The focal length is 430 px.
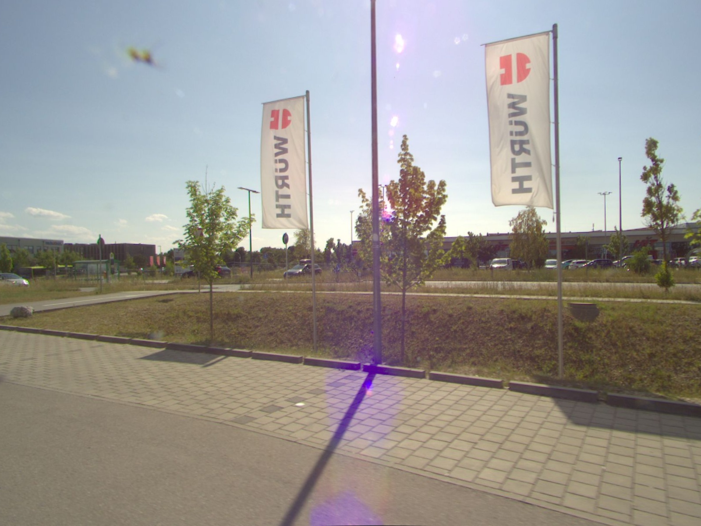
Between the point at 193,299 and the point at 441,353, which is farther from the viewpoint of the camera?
the point at 193,299

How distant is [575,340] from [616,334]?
0.94 metres

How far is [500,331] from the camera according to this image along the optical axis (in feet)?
38.5

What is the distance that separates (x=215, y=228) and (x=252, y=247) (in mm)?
21576

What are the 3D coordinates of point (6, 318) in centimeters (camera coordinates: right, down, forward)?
(-1041, 160, 1362)

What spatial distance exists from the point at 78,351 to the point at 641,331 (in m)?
12.6

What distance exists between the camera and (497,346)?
11.4m

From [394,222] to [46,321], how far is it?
10.4 m

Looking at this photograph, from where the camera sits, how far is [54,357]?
26.4 feet

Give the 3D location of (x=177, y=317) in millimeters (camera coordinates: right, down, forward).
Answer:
(-6354, 1928, 16217)

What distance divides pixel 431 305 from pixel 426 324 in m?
0.87

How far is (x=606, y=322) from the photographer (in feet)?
35.2

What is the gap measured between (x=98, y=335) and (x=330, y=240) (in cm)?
5426

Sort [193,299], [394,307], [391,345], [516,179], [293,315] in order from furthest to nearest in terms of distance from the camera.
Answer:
[193,299] → [293,315] → [394,307] → [391,345] → [516,179]

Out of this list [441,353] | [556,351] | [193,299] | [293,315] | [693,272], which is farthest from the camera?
[693,272]

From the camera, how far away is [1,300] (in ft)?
63.4

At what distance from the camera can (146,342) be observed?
8.99 m

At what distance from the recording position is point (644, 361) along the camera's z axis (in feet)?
31.1

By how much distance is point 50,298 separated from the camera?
799 inches

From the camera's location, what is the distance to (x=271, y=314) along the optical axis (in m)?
16.3

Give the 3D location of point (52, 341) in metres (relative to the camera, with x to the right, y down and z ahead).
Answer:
(-6.46, 1.64, 9.69)

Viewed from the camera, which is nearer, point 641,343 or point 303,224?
point 641,343

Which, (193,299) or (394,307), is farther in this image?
(193,299)
